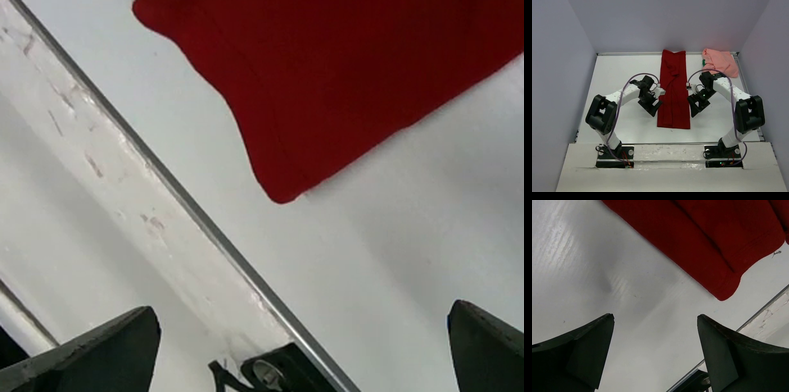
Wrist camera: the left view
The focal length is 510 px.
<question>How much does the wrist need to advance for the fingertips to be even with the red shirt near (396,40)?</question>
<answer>Around 8.3 centimetres forward.</answer>
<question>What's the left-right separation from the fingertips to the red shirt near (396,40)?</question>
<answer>3.1 centimetres to the right.</answer>
